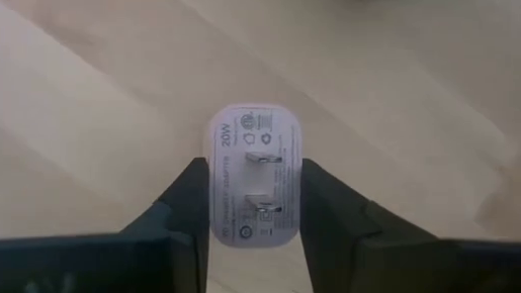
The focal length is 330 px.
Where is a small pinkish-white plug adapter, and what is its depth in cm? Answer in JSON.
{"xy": [254, 173], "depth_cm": 9.7}
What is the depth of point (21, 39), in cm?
14.4
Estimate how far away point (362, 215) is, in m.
0.07
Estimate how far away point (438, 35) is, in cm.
15.8
